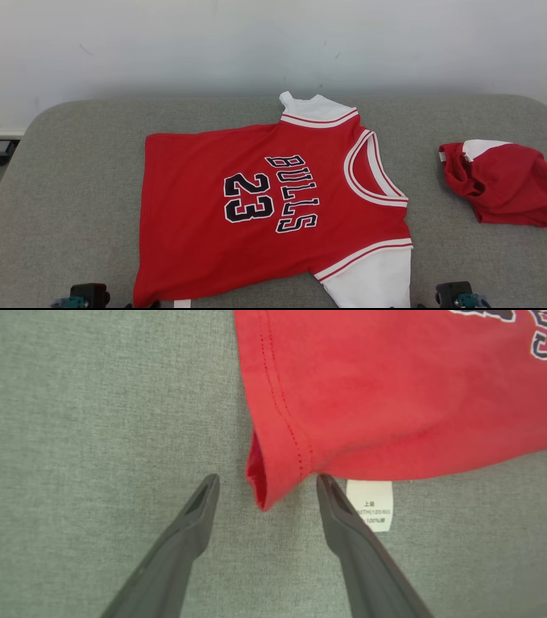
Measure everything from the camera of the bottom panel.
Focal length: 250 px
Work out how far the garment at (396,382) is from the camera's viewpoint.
13.1 cm
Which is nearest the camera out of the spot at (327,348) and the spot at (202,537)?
The spot at (202,537)
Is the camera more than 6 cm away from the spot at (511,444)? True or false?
True
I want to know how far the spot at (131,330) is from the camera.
10.7 cm
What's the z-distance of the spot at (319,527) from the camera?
11.6 cm
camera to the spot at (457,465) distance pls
13.5 cm
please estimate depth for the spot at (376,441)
11.7 cm
